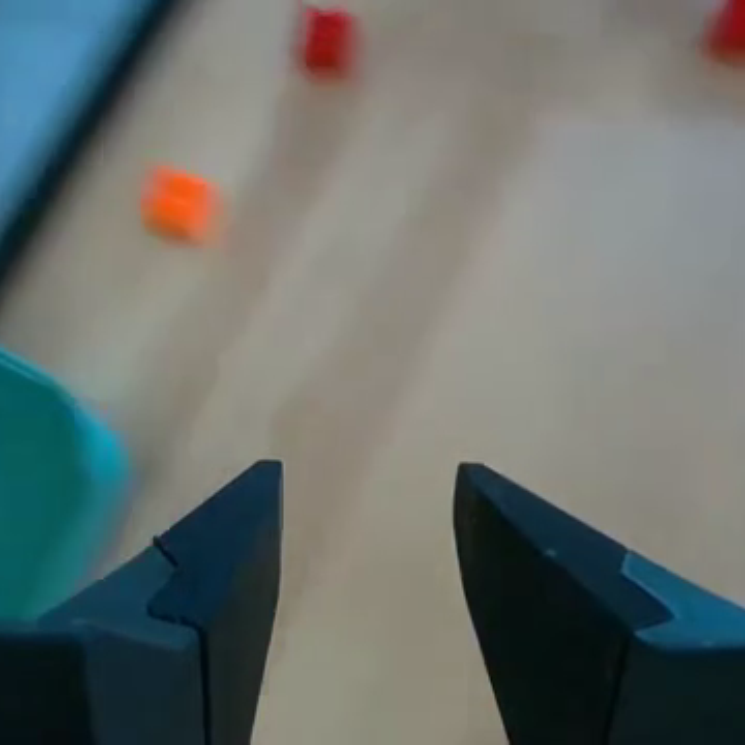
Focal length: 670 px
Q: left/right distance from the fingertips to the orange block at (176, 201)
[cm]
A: 8.7 centimetres to the left
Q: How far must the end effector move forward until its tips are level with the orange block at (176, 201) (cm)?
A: 30.0 centimetres
